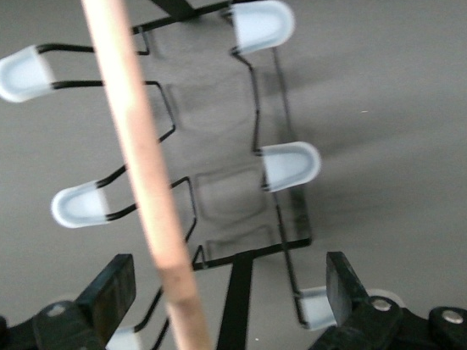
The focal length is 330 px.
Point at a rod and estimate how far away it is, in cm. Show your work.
Location: (136, 147)
Edge pixels: (122, 150), (158, 141)
Apparent span = √((158 - 122)² + (150 - 141)²) = 37 px
Physical span ≈ 1.3 cm
Depth = focal length × physical span / apparent span = 330 × 1.3 / 37 = 11.6 cm
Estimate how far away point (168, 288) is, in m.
0.132
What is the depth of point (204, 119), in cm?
30.2
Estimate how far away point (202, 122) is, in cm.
30.2
